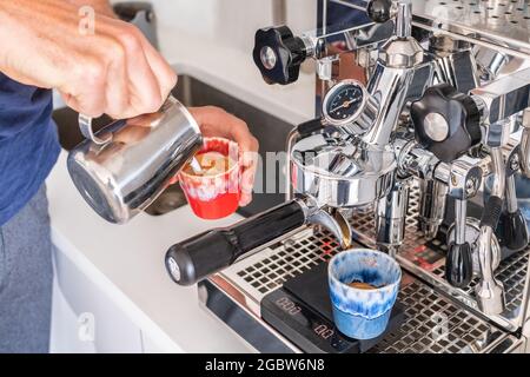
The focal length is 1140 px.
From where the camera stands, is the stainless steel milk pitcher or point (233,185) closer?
The stainless steel milk pitcher
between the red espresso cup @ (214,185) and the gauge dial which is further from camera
The red espresso cup
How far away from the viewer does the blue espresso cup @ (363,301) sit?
39.5 in
